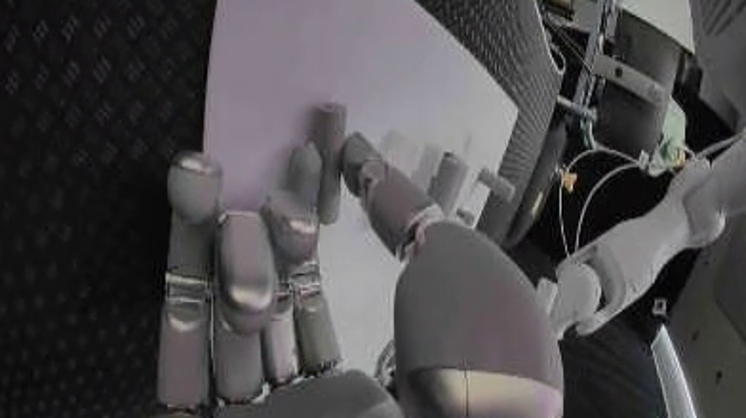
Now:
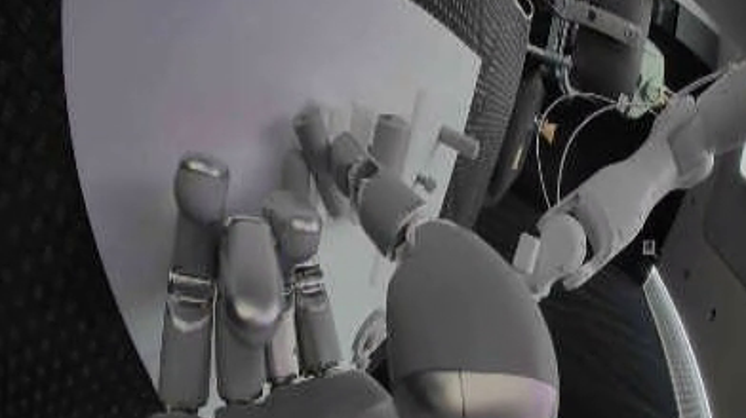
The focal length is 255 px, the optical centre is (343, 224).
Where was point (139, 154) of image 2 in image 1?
[254, 145]
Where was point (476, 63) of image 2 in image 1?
[514, 112]
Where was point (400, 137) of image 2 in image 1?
[457, 175]
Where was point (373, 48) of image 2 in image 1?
[440, 91]
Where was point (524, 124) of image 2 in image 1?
[546, 172]
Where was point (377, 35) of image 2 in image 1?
[444, 80]
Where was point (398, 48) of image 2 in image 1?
[457, 94]
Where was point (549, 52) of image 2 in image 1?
[575, 104]
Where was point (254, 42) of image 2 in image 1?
[358, 71]
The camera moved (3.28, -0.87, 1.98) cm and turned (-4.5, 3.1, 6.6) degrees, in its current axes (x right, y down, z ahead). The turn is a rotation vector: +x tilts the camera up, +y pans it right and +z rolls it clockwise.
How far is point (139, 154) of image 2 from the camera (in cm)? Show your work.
In image 1: (254, 145)
Lens distortion: too large to triangulate
Estimated depth ≈ 8.1 cm
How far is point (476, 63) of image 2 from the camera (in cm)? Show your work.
In image 1: (514, 112)
Lens distortion: too large to triangulate
Estimated depth ≈ 28.2 cm
